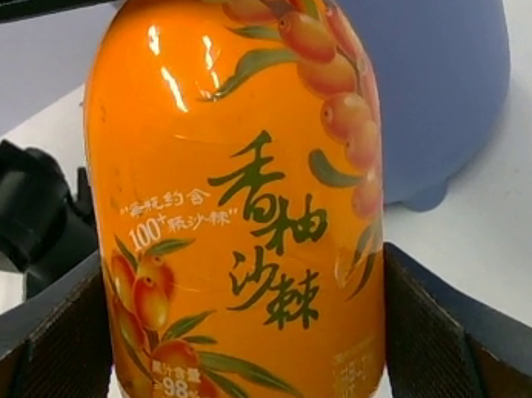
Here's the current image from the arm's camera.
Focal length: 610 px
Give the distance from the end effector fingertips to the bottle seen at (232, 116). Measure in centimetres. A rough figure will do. 5
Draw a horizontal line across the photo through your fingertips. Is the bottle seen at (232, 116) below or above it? above
